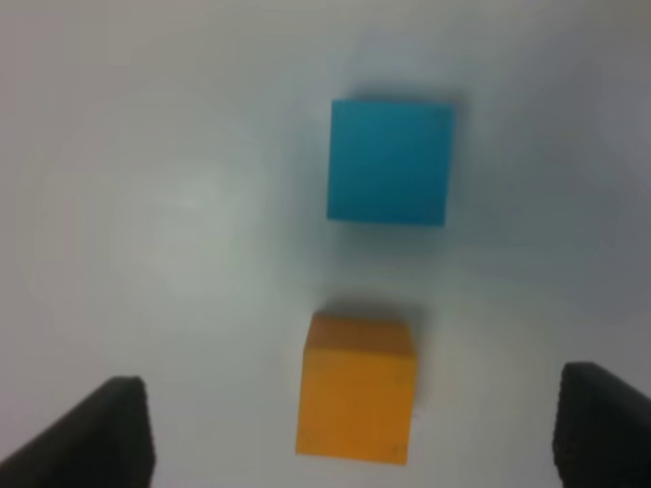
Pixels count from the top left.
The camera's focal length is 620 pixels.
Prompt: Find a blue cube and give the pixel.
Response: (389, 160)

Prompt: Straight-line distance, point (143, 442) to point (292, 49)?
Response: Approx. 15.3 cm

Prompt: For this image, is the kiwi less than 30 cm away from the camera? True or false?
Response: I can't tell, because I don't see any kiwi.

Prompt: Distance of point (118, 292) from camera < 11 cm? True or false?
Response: False

